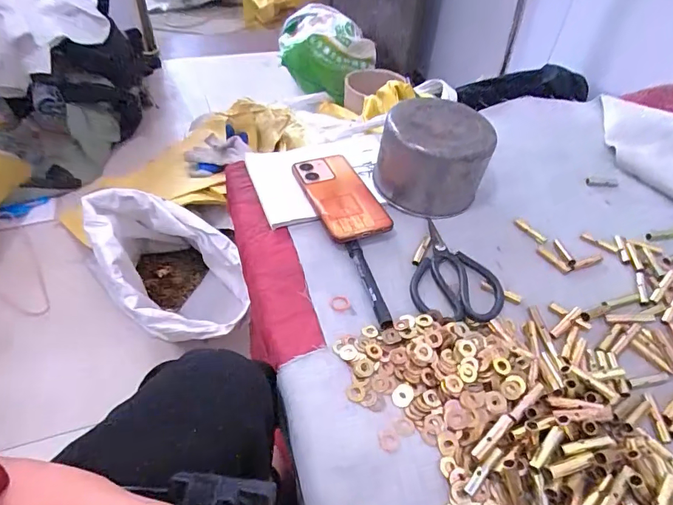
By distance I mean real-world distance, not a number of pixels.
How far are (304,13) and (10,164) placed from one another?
36.30 inches

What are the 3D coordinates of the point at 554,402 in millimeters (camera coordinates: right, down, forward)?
(182, 126, 362)

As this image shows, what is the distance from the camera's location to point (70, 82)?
39.56 inches

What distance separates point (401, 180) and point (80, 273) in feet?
2.563

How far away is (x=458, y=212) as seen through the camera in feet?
1.786

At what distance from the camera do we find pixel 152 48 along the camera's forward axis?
1281 mm

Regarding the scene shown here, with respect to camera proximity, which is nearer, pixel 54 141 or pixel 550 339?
pixel 550 339

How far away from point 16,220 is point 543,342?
1.119 metres

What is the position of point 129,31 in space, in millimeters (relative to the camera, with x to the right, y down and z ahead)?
(-529, -563, 1104)

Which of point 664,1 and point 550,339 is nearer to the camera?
point 550,339

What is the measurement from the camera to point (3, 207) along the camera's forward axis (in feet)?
3.370

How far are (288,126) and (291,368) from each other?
80.7 cm

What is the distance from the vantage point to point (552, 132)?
63.3 cm

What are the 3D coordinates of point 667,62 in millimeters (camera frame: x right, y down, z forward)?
(612, -352, 801)

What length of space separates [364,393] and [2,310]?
2.805 feet

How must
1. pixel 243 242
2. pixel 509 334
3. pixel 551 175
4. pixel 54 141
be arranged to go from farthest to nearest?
pixel 54 141 → pixel 551 175 → pixel 243 242 → pixel 509 334

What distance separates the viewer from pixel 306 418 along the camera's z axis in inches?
14.44

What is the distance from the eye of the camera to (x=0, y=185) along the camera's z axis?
104.3 centimetres

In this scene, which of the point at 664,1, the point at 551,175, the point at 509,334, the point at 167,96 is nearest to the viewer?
the point at 509,334

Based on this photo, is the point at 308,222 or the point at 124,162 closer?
the point at 308,222

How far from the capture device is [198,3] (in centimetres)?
155.3

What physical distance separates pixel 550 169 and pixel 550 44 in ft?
1.815

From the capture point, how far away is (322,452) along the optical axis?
0.350 metres
